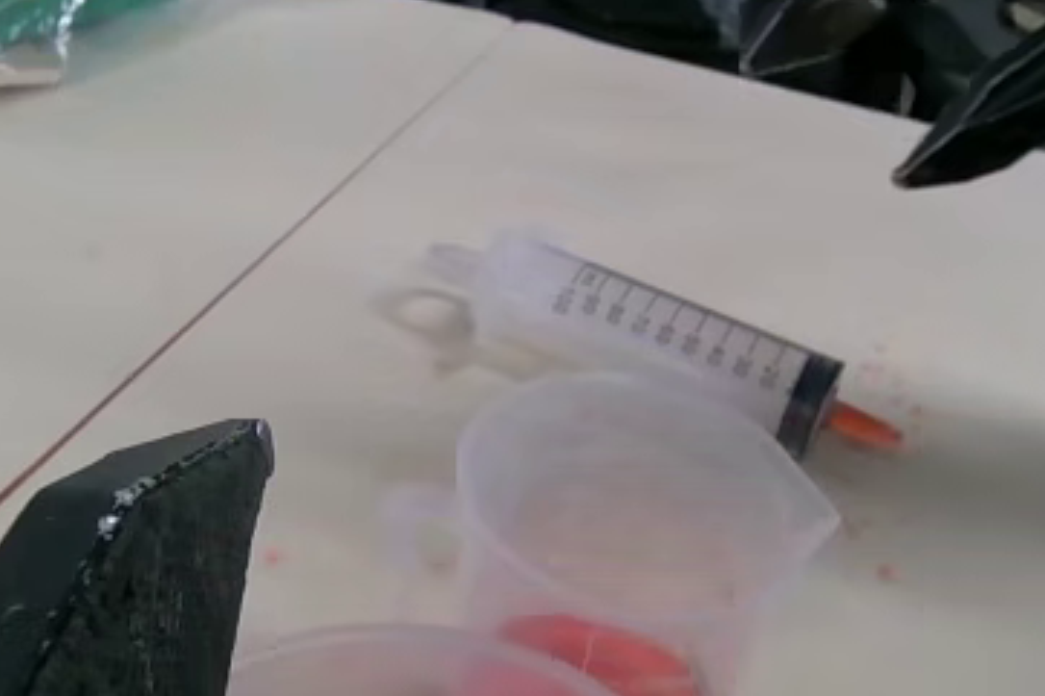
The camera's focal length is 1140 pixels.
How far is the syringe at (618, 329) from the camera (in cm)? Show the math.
Real size ≈ 18.5 cm
Endpoints: (430, 260), (899, 432)
Apparent size = √((899 − 430)² + (432 − 260)²) = 500 px
Distance = focal length × real size / apparent size = 1140 × 18.5 / 500 = 42.2 cm
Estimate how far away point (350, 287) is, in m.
0.417
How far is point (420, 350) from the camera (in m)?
0.393
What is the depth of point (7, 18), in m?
0.492
